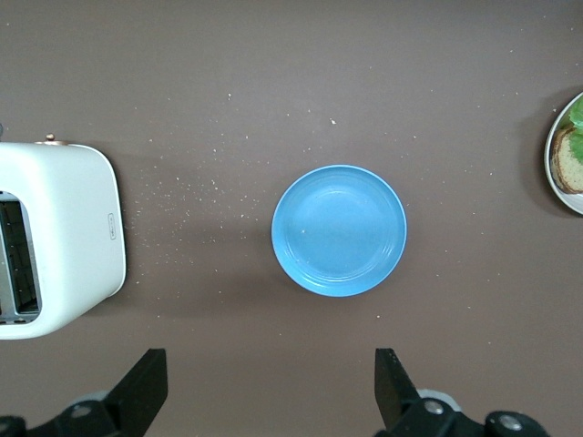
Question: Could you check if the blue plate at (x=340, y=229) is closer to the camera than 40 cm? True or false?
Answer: False.

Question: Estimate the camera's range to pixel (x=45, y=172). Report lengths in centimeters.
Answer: I'd estimate 37.9 cm.

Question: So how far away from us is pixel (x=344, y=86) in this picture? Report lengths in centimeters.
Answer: I'd estimate 50.7 cm.

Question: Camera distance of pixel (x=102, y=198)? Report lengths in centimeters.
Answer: 47.9 cm from the camera.

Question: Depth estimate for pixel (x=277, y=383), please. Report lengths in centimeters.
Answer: It's 58.8 cm away.

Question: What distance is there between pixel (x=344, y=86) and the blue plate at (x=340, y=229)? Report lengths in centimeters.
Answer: It comes to 20.8 cm.

